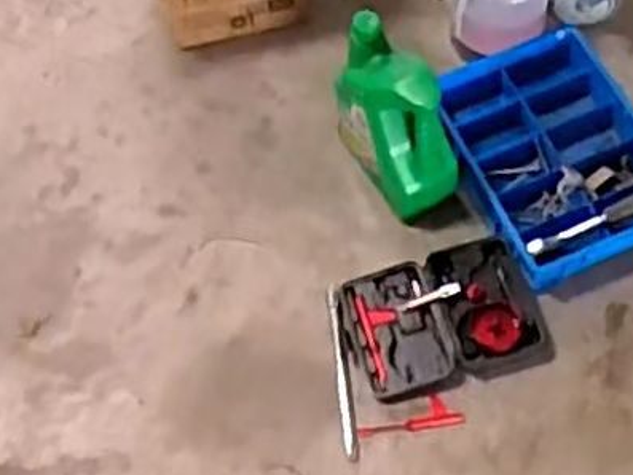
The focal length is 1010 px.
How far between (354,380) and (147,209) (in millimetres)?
429

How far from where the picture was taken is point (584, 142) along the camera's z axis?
1609mm

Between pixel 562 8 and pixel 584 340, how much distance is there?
0.575 meters

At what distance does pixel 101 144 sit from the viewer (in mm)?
1677

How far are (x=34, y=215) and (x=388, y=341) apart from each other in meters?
0.596

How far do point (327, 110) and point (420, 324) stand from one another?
0.421m

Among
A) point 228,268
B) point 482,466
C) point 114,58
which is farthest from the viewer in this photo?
point 114,58

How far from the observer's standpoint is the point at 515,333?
1.455 metres

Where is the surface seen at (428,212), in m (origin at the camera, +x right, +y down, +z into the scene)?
(0.179, -0.040, 1.618)

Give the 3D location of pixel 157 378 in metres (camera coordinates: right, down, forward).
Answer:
(-0.234, 0.207, 1.486)

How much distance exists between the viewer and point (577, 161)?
159.6 cm

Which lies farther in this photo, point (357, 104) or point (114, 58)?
point (114, 58)

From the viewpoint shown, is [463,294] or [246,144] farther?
[246,144]

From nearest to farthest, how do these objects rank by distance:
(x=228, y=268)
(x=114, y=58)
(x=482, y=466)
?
1. (x=482, y=466)
2. (x=228, y=268)
3. (x=114, y=58)

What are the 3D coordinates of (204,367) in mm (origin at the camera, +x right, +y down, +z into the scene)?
(-165, 191, 1493)

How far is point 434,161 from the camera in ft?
4.886

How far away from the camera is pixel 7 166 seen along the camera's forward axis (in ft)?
5.422

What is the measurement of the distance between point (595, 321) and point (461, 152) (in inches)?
12.79

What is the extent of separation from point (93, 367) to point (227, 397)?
0.209 m

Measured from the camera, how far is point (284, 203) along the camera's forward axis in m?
1.610

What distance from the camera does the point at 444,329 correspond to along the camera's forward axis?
148.2 centimetres

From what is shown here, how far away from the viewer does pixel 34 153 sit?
1666 millimetres
